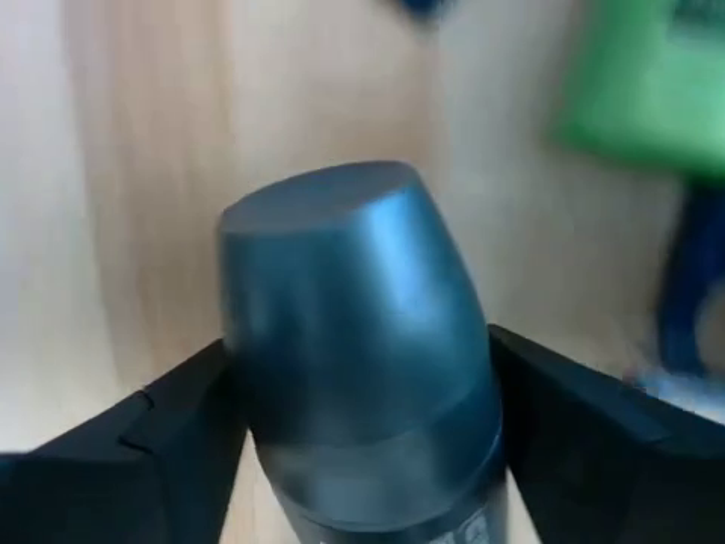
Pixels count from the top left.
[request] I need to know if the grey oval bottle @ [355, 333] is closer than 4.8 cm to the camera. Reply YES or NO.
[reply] NO
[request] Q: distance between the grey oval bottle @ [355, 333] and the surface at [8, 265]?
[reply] 8.6 cm
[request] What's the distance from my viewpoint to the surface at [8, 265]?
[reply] 10.4 cm
